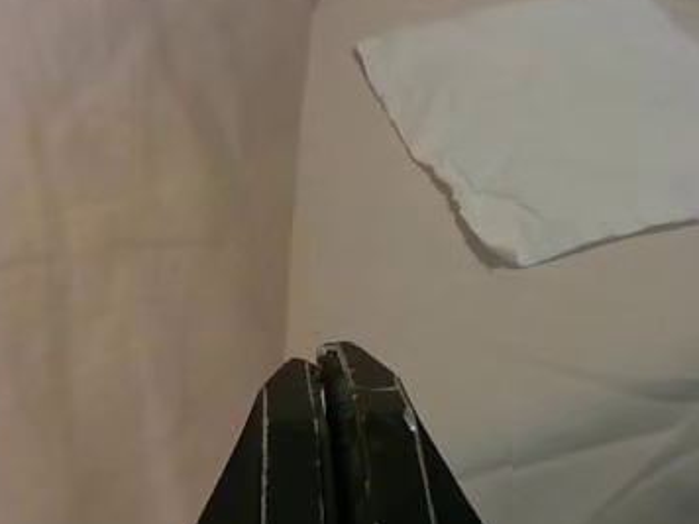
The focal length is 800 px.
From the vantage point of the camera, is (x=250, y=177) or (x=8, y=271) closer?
(x=8, y=271)

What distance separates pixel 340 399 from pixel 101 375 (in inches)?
2.56

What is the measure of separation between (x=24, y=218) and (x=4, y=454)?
0.041m

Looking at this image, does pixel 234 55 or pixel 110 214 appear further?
pixel 234 55

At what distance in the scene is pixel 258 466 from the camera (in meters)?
0.081

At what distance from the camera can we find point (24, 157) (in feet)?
0.458

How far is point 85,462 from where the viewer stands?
129 mm

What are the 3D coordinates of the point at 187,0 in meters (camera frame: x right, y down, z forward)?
(-0.036, -0.057, 0.178)

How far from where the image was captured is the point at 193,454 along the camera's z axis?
0.147 metres

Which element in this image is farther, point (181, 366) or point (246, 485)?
point (181, 366)

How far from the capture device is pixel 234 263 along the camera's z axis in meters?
0.175

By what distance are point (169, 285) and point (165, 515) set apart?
4.4 cm

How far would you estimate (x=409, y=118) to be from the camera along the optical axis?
0.830 feet

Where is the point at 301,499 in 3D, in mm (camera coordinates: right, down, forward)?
(-5, 23, 76)

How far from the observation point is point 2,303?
13.0 centimetres

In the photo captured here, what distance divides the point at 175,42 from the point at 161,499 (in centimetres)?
9.5

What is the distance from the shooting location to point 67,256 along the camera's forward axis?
0.140 m

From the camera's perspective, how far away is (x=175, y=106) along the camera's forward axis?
0.554ft

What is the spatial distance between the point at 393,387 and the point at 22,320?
0.074 meters

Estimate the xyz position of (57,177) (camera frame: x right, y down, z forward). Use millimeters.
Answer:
(-53, -15, 143)

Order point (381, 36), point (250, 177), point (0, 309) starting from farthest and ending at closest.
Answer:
point (381, 36), point (250, 177), point (0, 309)

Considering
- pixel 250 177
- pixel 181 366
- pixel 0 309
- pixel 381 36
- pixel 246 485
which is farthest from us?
pixel 381 36
